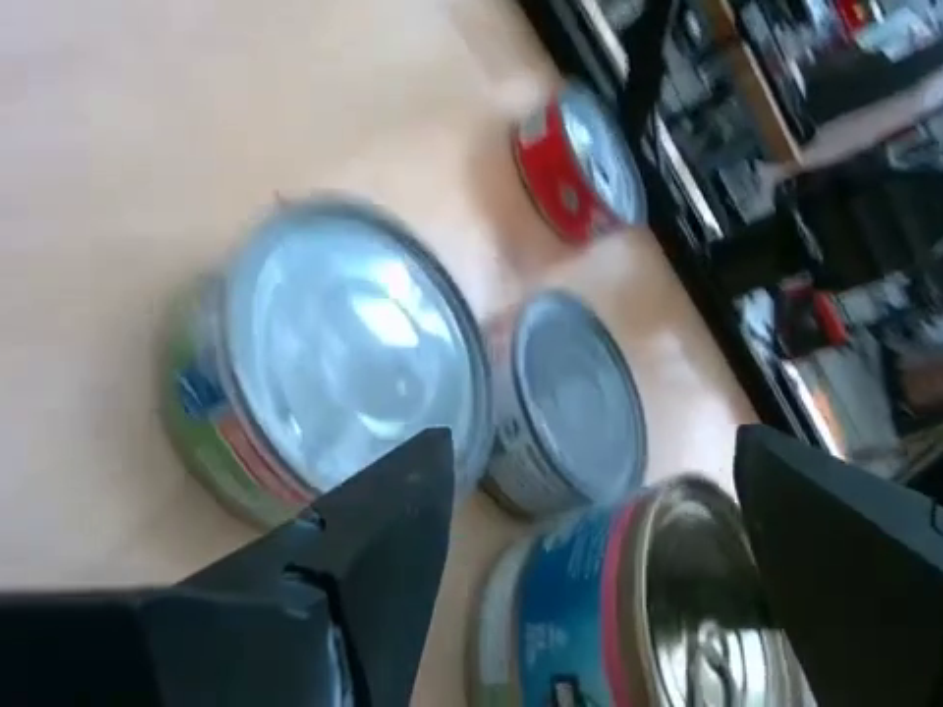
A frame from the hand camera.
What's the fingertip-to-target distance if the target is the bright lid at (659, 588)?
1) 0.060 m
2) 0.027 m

1) 0.060 m

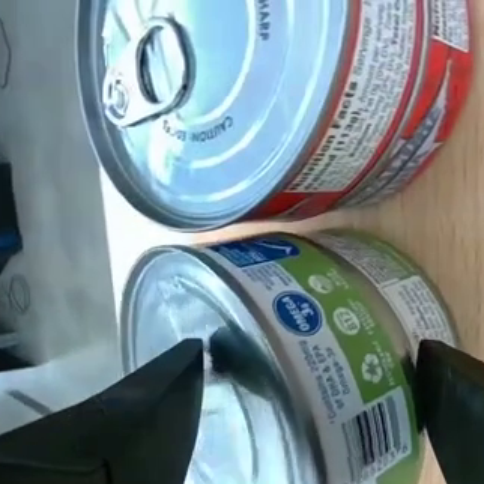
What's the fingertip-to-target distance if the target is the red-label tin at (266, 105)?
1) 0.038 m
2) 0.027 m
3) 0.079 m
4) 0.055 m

4) 0.055 m

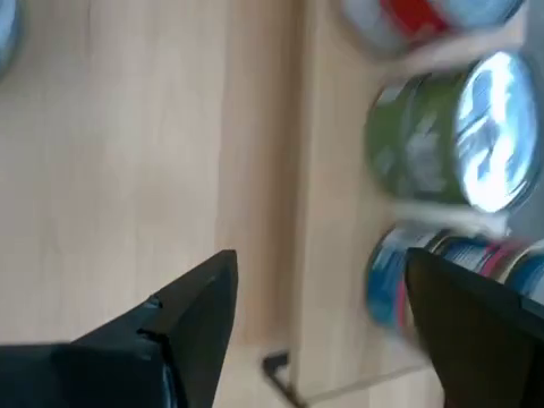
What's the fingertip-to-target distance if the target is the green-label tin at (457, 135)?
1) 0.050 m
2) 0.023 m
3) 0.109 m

3) 0.109 m

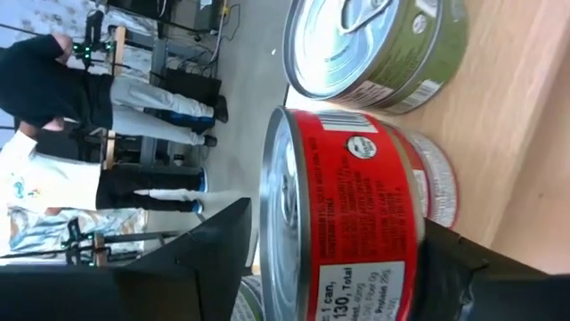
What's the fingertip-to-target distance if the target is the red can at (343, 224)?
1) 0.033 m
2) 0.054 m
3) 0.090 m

1) 0.033 m

